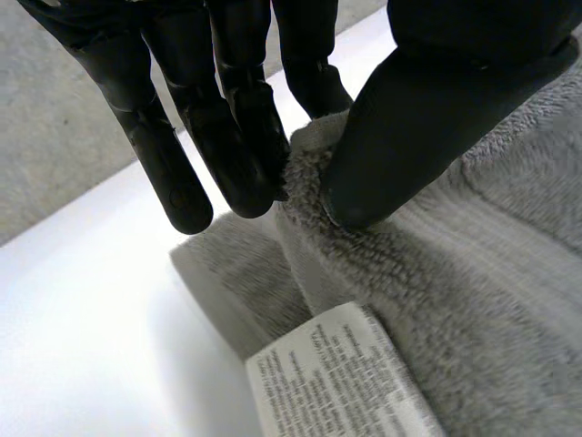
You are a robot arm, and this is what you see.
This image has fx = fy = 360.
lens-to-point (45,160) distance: 52.5 centimetres
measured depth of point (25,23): 47.1 centimetres
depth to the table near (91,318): 29.9 centimetres
